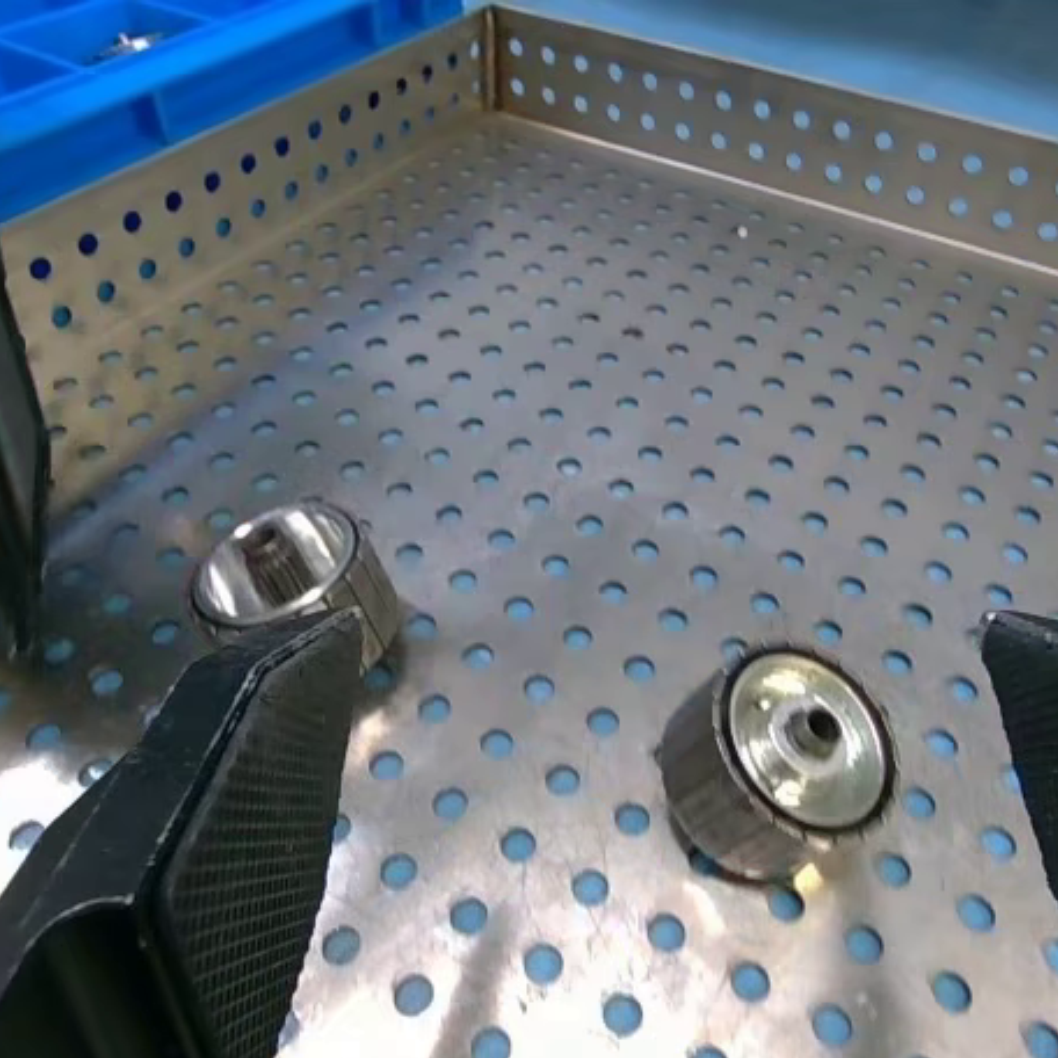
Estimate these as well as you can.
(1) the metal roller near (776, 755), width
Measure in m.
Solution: 0.040 m
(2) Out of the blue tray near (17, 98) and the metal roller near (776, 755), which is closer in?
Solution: the metal roller
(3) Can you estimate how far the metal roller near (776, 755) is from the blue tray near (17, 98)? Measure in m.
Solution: 0.242 m
